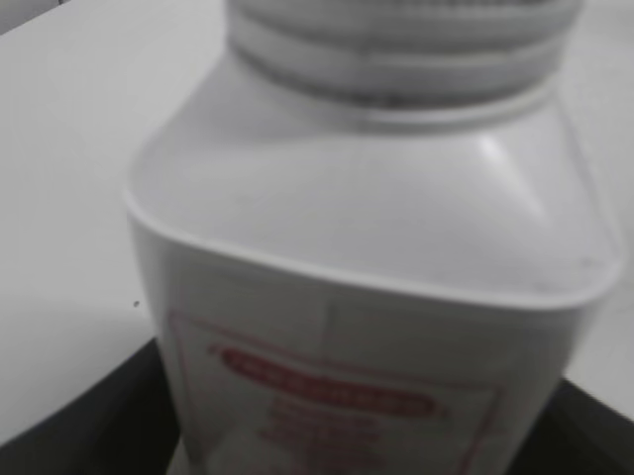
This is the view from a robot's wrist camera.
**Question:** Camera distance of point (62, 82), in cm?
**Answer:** 22.6 centimeters or so.

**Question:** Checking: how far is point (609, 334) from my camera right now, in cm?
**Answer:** Its depth is about 14.1 centimeters.

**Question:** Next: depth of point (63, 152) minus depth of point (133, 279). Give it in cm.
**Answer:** Estimated 4.2 centimeters.

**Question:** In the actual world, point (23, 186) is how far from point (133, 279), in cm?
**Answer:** They're about 6.2 centimeters apart.

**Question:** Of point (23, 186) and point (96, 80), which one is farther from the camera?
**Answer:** It would be point (96, 80).

